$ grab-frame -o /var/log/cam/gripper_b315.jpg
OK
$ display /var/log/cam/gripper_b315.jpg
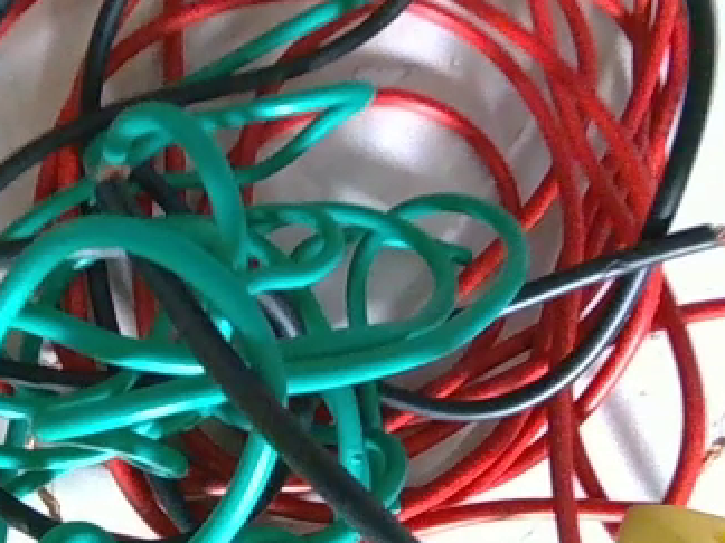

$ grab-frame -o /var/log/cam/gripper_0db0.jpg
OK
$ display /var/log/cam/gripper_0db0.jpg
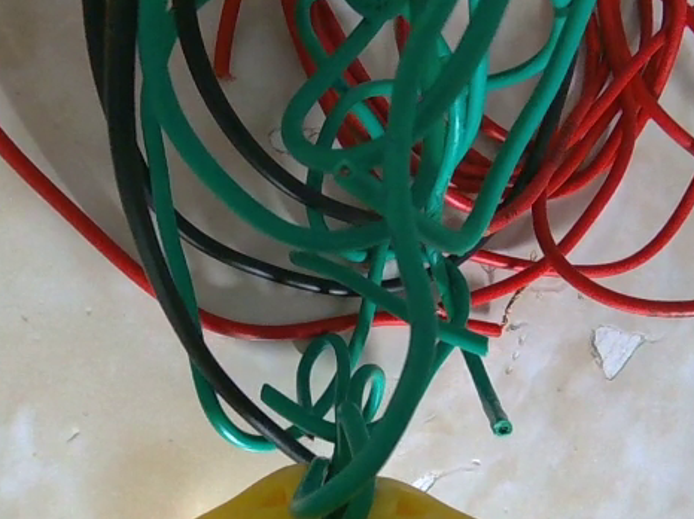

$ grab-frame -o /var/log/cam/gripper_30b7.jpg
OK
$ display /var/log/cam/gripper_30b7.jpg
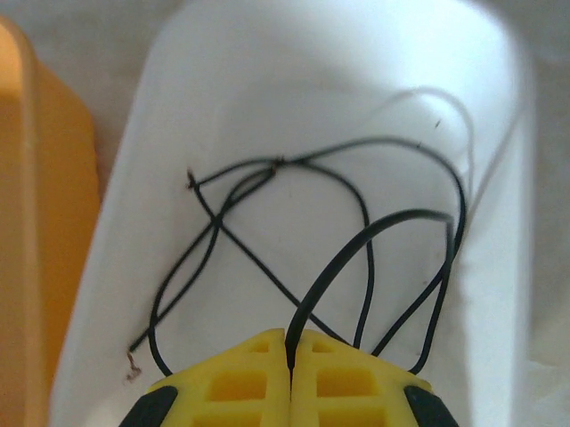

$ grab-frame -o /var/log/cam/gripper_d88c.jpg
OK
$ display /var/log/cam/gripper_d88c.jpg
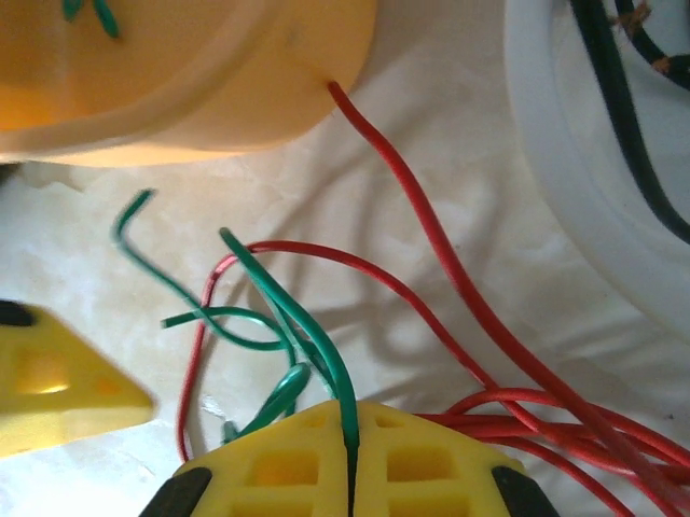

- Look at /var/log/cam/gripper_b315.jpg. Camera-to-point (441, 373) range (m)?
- The camera is 0.148 meters from point (441, 373).
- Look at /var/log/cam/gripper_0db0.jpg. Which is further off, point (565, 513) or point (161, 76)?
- I think point (565, 513).
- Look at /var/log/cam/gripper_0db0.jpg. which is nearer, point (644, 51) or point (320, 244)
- Closer: point (320, 244)
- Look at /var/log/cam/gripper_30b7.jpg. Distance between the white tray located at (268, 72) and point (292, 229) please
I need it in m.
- I'd say 0.091 meters.
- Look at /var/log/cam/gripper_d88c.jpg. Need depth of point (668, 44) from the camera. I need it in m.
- Maybe 0.101 meters.
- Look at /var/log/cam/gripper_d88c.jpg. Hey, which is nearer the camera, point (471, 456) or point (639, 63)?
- Looks like point (471, 456).
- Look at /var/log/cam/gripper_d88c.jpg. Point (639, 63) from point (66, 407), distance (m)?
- Estimated: 0.157 meters.
